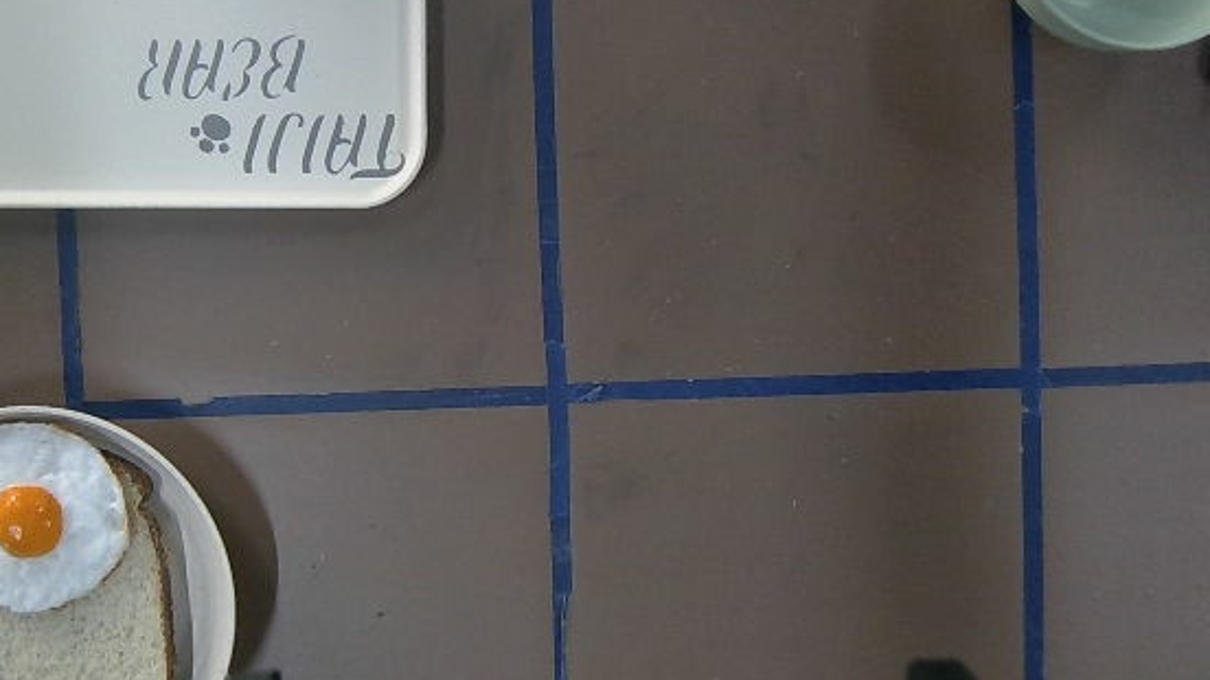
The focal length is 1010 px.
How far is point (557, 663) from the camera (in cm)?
52.1
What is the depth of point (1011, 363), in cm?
51.3
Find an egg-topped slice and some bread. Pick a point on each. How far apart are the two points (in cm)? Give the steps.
Egg-topped slice: pixel (33, 496), depth ~ 49.1 cm
Bread: pixel (93, 659), depth ~ 50.6 cm
Gap across the image ~ 8.7 cm
Depth gap = 50.6 - 49.1 = 1.5 cm
Total distance = sqrt(gap across the image**2 + depth gap**2) = sqrt(8.7**2 + 1.5**2) = 8.8 cm
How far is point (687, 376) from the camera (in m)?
0.515
